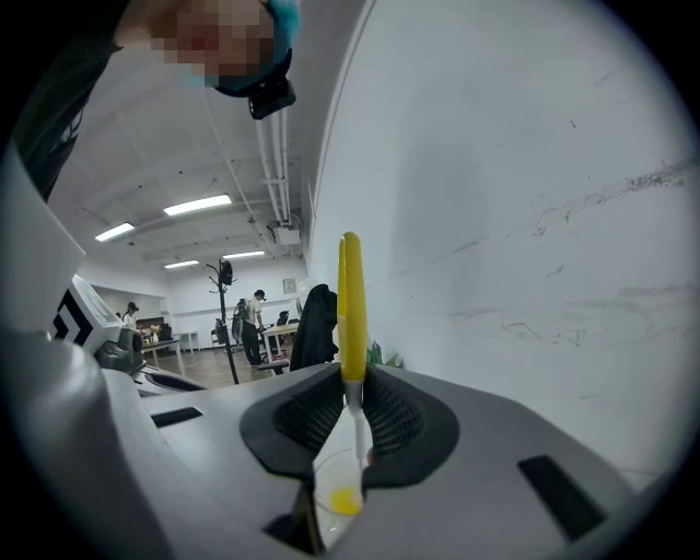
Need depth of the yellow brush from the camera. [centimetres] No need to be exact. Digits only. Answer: 10
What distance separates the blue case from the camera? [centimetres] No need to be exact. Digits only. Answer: Not visible
